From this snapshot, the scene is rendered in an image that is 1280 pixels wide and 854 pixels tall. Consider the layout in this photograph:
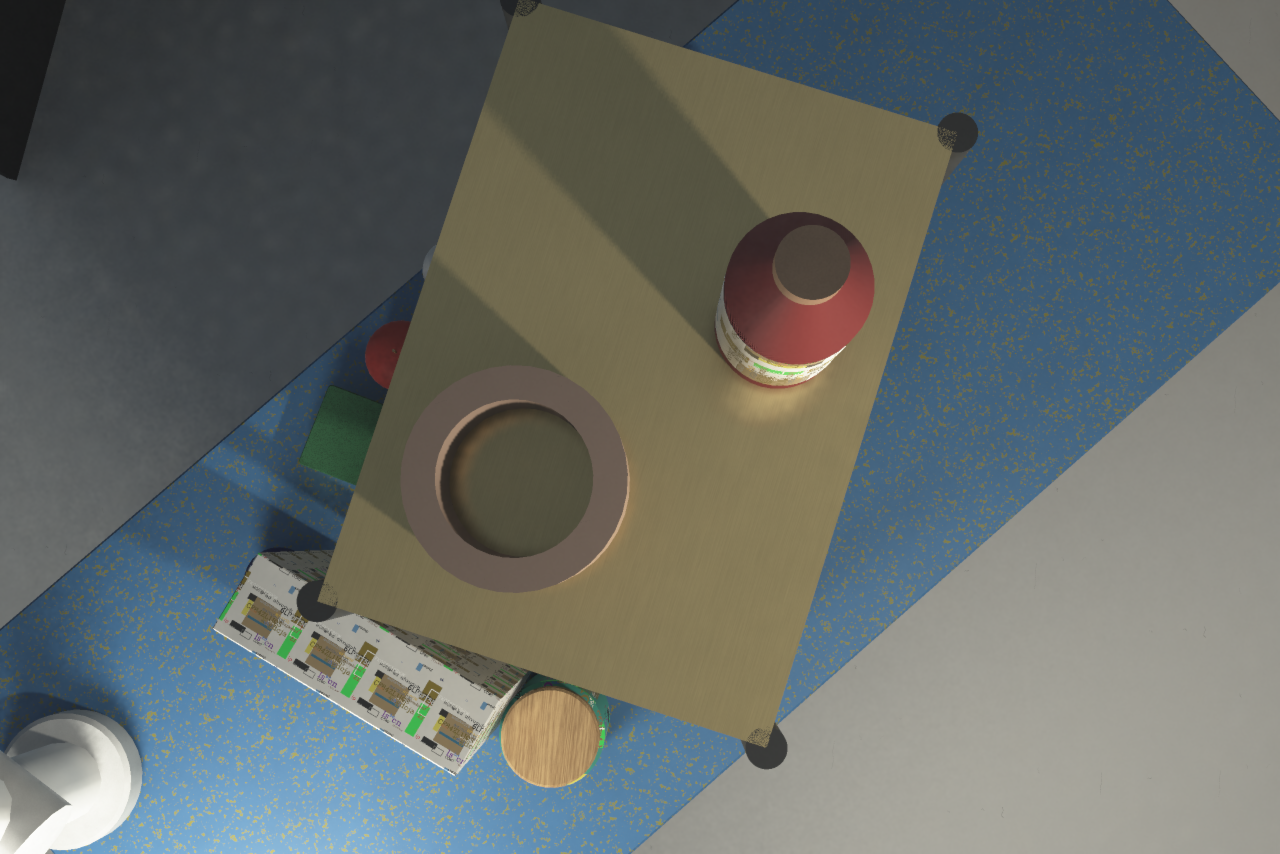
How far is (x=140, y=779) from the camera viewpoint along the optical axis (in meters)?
1.248

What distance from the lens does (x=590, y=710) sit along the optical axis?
111.3 cm

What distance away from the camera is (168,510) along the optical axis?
1274 mm

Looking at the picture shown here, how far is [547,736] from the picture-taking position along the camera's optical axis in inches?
43.73

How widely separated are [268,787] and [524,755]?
0.280 meters

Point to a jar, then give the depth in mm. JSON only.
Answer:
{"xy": [553, 731], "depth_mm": 1111}

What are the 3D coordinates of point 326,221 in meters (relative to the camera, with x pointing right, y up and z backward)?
(-0.452, 0.296, -2.091)

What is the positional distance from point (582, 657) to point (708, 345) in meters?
0.172

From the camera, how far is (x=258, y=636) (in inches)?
38.57

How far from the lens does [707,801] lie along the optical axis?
2021 mm

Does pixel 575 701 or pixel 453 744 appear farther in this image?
pixel 575 701

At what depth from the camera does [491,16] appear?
2111mm

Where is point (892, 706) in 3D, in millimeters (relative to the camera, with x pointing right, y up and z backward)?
(353, -390, -2027)

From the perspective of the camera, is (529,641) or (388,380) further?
(388,380)

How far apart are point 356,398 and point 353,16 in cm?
104.9

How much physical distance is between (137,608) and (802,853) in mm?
1089

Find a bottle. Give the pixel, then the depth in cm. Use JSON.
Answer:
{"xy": [792, 299], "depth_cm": 58.2}

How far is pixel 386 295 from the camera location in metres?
2.081

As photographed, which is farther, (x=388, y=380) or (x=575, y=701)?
(x=388, y=380)
